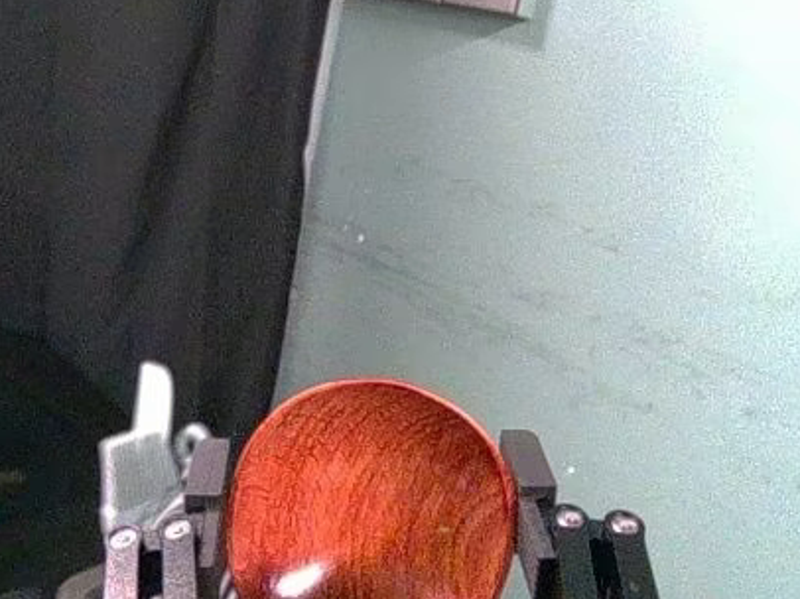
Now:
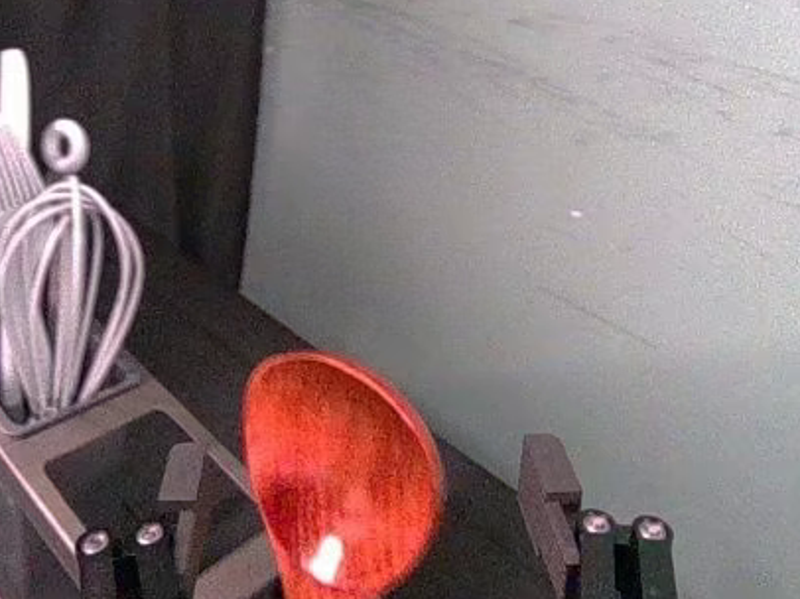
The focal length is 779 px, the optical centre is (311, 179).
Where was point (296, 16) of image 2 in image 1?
[321, 269]
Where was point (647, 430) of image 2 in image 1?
out of view
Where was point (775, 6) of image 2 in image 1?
[733, 305]
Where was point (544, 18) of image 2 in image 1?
[541, 295]
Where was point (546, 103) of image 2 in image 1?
[544, 368]
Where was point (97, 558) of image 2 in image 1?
on the gripper
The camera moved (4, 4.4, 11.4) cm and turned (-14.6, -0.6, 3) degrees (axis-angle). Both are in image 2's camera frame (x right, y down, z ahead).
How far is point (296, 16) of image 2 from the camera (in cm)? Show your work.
In image 1: (321, 269)
Lens distortion: small
Without the rotation = (321, 269) rotated by (14.6, 0.6, -3) degrees = (329, 69)
Shift in y = 69 - 16 = 53 px
Pixels from centre = 69 - 179 = -110 px
Depth = (focal length * move down - pixels from centre * move ahead) / shift = (779 * 4.4 - (-110) * 11.4) / 53 = (3427.6 - (-1254)) / 53 = 4681.6 / 53 = 88.3 cm
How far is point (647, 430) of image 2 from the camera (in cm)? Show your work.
In image 1: out of view, so can't triangulate
Depth by eye: about 72.9 cm
